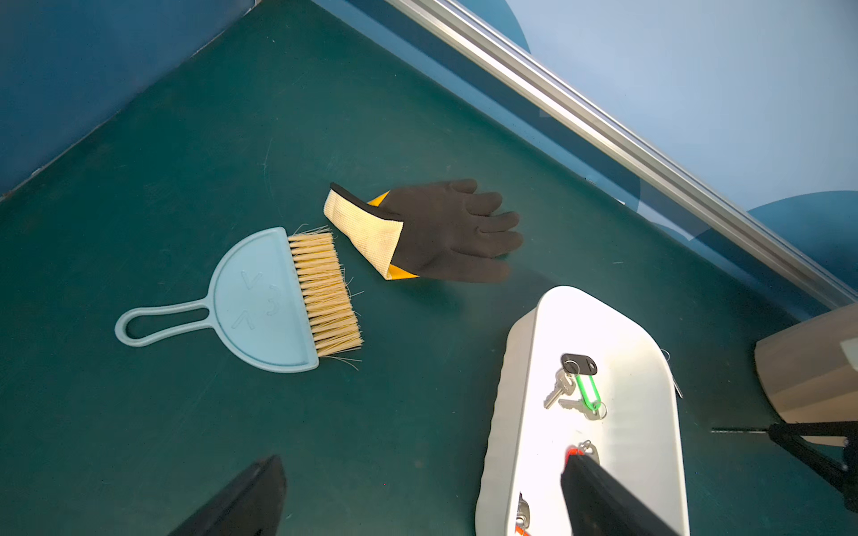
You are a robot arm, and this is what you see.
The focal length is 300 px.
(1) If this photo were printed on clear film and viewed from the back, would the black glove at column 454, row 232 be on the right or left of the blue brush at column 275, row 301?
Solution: left
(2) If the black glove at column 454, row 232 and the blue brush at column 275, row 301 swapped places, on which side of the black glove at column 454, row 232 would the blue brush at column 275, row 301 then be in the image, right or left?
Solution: right
